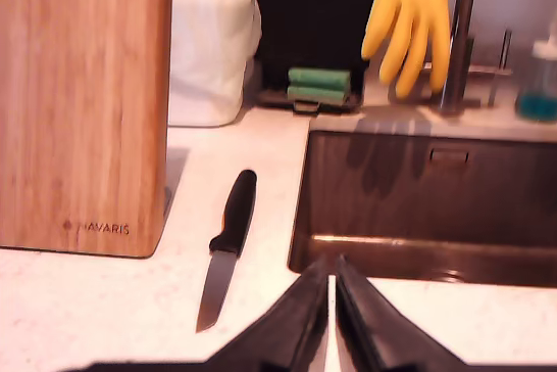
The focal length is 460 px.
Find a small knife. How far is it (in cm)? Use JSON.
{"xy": [226, 251], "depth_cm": 35.1}
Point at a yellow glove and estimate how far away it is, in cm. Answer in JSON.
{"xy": [409, 10], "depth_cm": 56.0}
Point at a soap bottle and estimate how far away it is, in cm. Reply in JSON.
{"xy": [547, 73], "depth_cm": 69.1}
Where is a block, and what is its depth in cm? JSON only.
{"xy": [81, 78], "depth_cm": 33.4}
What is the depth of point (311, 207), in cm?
76.8
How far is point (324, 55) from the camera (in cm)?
69.9
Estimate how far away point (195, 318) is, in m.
0.294
